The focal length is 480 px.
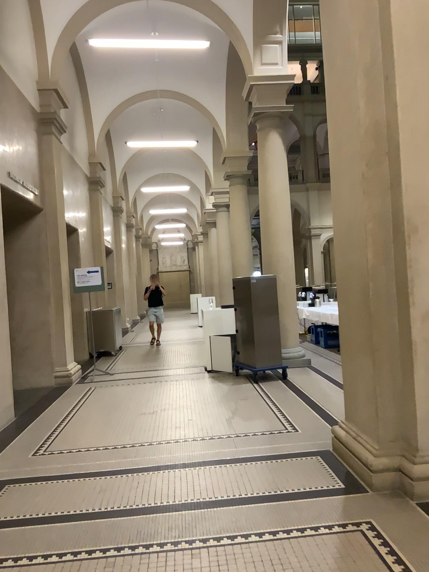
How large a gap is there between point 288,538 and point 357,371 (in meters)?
1.30

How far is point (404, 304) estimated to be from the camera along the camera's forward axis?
3117 mm

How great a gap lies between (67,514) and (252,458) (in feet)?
4.73

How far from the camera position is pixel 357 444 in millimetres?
3355

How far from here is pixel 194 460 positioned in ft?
12.4

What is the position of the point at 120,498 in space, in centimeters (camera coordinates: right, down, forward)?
(-63, 143, 319)

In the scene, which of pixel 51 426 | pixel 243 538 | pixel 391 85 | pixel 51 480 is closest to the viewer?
pixel 243 538

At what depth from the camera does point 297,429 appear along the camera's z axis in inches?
173

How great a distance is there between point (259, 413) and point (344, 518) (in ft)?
7.16

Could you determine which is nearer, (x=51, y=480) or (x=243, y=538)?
(x=243, y=538)

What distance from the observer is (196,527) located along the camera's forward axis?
2768 mm

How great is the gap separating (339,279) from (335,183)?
70 cm

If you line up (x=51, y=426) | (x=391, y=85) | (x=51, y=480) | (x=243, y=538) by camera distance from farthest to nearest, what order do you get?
(x=51, y=426)
(x=51, y=480)
(x=391, y=85)
(x=243, y=538)

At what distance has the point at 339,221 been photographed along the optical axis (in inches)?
133

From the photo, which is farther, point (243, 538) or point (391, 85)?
point (391, 85)

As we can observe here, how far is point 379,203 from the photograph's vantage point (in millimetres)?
3178

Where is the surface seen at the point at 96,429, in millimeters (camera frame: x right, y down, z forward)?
(-1177, 1428, 4707)

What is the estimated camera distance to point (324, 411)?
193 inches

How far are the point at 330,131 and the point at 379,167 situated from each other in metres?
0.69

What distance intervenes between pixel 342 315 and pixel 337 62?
6.14 feet

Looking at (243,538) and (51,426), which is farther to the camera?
(51,426)

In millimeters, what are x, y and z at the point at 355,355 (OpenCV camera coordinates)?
(1009, 512, 3441)

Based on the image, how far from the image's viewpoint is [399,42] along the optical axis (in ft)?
10.1
